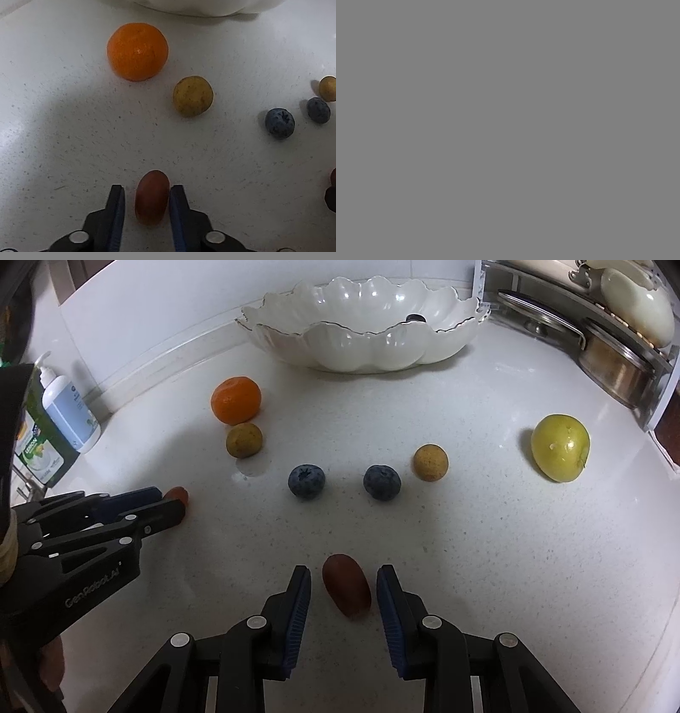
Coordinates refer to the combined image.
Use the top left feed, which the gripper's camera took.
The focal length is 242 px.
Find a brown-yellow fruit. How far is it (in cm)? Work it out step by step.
Position in the image: (193, 95)
Edge pixels: (172, 106), (211, 86)
Size in the image = √((211 - 172)² + (106 - 86)²) = 44 px
True size ≈ 2.8 cm
Depth = focal length × true size / size in the image = 242 × 2.8 / 44 = 15.4 cm
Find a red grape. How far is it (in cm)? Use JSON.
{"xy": [152, 196], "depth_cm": 11.9}
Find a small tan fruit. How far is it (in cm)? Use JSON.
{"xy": [330, 88], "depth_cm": 16.0}
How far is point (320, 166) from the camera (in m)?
0.139
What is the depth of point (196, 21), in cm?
22.4
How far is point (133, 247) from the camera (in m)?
0.118
